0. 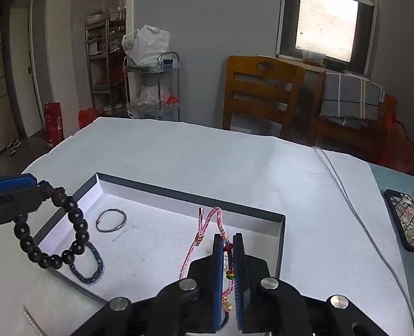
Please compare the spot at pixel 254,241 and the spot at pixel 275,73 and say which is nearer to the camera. the spot at pixel 254,241
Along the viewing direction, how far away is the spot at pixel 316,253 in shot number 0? about 25.0 cm
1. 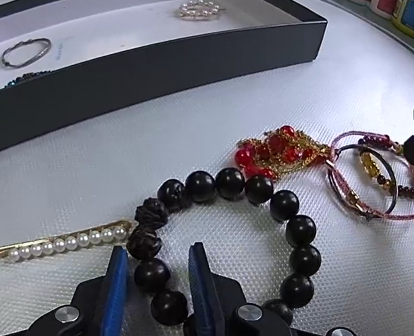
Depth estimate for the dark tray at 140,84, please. about 18.2 cm
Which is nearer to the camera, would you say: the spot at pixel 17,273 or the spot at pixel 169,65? the spot at pixel 17,273
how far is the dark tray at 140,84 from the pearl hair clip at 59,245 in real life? about 10.7 cm
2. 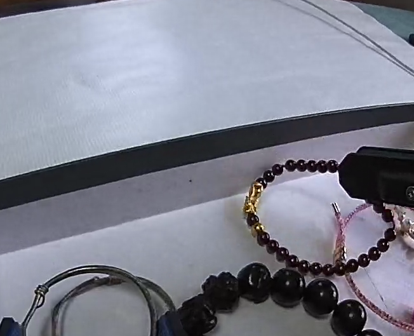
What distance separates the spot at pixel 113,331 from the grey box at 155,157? about 6.9 cm
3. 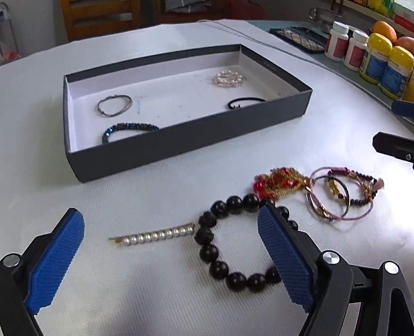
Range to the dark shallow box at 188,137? about 23.3 cm
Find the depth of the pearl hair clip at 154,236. about 18.1 cm
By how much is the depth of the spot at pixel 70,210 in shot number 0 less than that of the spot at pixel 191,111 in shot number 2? 10.2 cm
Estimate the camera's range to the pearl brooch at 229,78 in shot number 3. about 35.7 cm
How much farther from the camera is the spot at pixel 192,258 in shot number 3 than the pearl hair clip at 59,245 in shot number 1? 5.3 cm
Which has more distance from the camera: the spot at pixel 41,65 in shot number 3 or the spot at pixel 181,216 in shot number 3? the spot at pixel 41,65 in shot number 3
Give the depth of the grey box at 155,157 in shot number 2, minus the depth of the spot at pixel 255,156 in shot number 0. -29.3 cm
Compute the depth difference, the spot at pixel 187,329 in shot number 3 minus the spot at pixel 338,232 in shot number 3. about -5.8 cm
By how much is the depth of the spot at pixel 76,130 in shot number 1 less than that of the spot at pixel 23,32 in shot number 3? 64.9 cm
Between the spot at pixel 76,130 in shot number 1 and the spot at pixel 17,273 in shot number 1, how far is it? about 9.2 cm
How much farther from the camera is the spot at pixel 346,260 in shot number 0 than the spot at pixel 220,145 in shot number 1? 5.7 cm
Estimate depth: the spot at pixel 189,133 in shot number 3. about 22.9 cm
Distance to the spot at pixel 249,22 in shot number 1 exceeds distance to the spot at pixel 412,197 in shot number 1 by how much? about 12.7 cm
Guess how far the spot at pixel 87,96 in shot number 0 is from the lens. about 224.5 cm
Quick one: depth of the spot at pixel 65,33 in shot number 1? about 25.0 cm
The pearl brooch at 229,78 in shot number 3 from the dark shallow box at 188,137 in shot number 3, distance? about 17.3 cm
